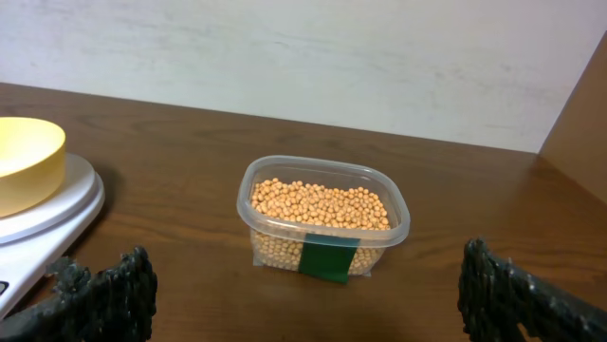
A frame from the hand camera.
Because of the pale yellow bowl at (32, 138), which side of the frame is the risky lane, left or right? left
Which way should the gripper drift, right or left, to bump into the pale yellow bowl at (32, 138)? left
